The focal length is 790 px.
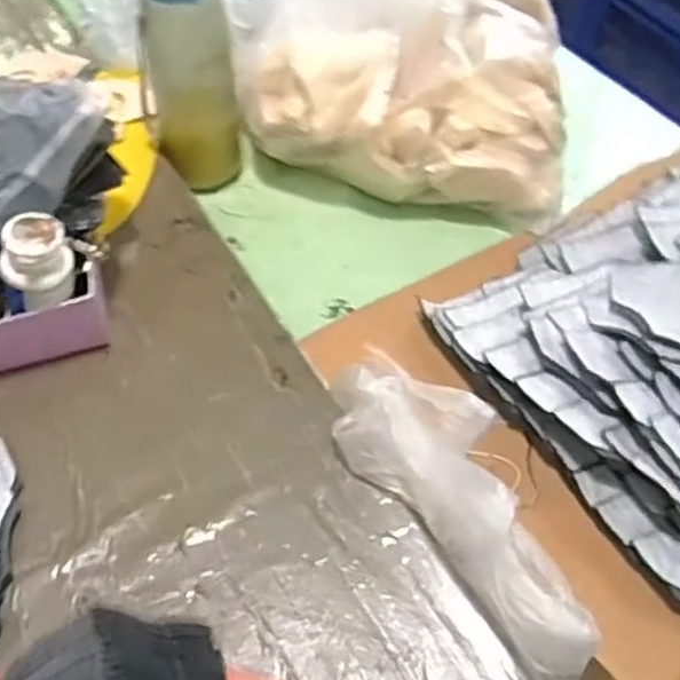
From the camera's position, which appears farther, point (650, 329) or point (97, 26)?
point (97, 26)

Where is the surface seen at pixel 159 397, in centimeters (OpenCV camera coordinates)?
(-13.6, 4.4, 57.7)

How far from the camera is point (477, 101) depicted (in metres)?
0.71

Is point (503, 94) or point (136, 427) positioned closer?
point (136, 427)

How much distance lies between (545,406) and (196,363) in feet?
0.82

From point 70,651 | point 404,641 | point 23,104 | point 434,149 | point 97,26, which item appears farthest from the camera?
point 97,26

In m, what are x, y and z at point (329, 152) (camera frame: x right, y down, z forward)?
(-0.014, -0.172, 0.747)

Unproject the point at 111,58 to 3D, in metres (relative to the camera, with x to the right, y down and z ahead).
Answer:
(-0.238, -0.289, 0.803)

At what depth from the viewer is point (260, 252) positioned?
0.73 meters

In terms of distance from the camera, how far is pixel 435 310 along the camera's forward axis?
25.29 inches

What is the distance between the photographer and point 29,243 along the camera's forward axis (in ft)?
1.70

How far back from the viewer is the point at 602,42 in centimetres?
175.4

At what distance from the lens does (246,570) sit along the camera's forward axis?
0.49m

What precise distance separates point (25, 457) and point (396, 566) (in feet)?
0.88

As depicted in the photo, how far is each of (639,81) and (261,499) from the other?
4.929ft

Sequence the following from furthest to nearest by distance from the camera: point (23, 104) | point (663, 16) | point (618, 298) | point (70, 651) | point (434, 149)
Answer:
point (663, 16) > point (434, 149) > point (618, 298) > point (23, 104) > point (70, 651)

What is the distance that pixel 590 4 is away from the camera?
5.721ft

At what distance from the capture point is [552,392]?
57.9 centimetres

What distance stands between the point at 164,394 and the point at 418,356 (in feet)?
0.70

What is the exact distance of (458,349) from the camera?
2.022ft

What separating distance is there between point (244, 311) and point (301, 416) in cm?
10.7

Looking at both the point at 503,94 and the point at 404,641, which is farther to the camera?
the point at 503,94

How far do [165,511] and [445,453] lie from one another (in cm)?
18.7
